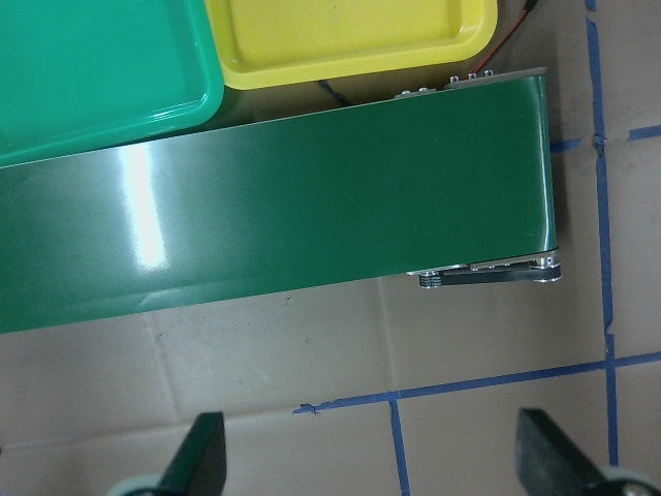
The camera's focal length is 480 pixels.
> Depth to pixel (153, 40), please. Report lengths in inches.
17.7 in
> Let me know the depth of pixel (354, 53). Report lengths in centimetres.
44.6 cm
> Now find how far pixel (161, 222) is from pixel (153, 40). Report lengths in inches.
7.0 in
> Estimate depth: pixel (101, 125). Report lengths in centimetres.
46.1 cm
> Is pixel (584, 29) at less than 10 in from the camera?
no
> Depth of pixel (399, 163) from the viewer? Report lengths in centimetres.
40.4 cm
